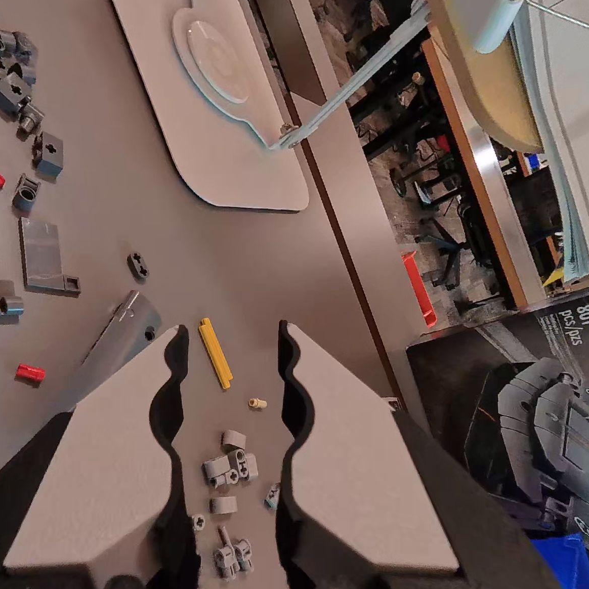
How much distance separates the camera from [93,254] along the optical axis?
196mm

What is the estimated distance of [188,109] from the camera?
11.96 inches

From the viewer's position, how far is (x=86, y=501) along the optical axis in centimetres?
6.1

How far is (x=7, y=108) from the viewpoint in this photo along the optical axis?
185 mm

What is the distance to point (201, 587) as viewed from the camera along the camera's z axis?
0.170 metres

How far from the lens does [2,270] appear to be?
6.16 inches

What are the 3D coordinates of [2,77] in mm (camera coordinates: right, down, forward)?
(-136, -98, 189)

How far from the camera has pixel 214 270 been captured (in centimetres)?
26.6

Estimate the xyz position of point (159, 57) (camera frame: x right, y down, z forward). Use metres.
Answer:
(-0.095, -0.154, 0.295)

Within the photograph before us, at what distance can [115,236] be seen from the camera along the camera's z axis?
0.693 ft

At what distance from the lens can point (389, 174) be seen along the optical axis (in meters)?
3.647

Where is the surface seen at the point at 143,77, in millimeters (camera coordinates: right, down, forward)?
(-99, -133, 274)
